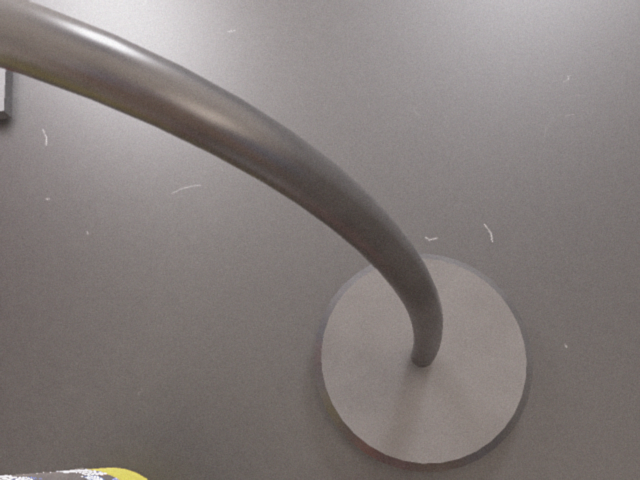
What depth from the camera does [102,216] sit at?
0.449 metres

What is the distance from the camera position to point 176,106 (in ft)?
0.425

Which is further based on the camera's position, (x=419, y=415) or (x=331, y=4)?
(x=331, y=4)

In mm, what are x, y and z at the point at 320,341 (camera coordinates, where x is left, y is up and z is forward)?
(0, -63, 395)

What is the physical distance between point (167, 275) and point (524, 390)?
0.789 feet

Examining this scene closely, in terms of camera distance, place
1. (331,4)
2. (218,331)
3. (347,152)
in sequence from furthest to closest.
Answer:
1. (331,4)
2. (347,152)
3. (218,331)

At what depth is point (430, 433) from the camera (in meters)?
0.372

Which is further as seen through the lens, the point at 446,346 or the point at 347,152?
the point at 347,152

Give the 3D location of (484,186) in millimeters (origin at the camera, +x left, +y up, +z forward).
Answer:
(-113, 37, 437)

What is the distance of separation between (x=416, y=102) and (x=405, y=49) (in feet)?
0.149

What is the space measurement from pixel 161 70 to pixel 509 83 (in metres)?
0.381

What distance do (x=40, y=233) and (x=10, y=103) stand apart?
0.362 ft

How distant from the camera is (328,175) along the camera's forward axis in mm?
156

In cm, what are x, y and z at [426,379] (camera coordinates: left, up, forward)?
(-6.4, -8.4, 38.2)

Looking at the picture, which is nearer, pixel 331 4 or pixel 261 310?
pixel 261 310

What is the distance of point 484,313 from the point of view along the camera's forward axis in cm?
39.2

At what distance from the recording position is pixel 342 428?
0.379 meters

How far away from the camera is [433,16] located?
1.582 feet

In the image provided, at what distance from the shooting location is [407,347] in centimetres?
38.8

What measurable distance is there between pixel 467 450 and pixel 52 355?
0.890ft

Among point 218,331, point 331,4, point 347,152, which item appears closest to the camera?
point 218,331

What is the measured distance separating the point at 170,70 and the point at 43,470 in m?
0.353

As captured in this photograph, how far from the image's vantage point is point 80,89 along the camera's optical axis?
12.5cm
